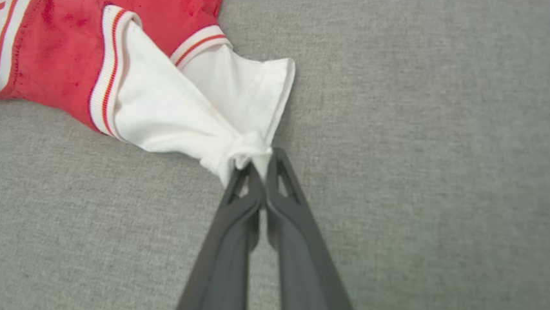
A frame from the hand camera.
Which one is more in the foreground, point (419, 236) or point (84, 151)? point (419, 236)
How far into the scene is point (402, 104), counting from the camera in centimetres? 15.8 cm
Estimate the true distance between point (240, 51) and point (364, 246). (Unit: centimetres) 13.1 cm
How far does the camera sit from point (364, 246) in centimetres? 13.2 cm
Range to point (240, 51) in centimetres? 19.1 cm
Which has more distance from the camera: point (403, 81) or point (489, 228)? point (403, 81)
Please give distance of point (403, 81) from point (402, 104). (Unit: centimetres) 1.4 cm
